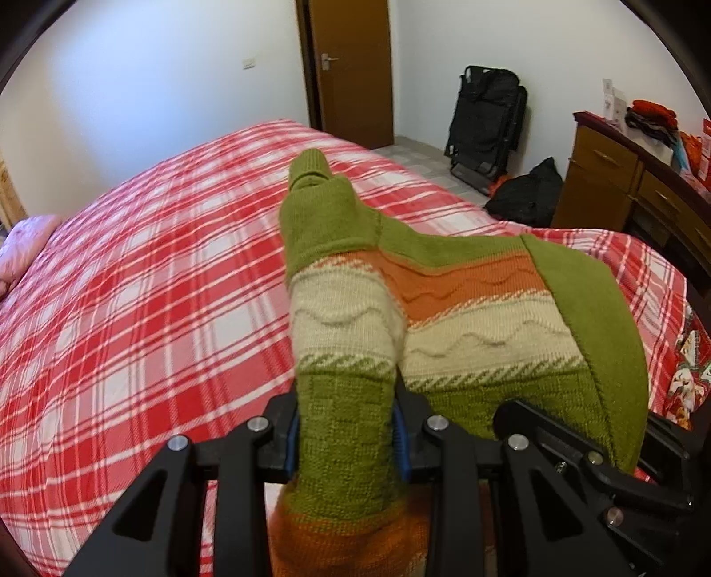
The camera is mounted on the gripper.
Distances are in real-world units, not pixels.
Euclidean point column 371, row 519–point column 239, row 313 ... 0.23 m.
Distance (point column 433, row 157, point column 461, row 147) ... 0.52 m.
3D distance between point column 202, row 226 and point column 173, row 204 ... 0.19 m.
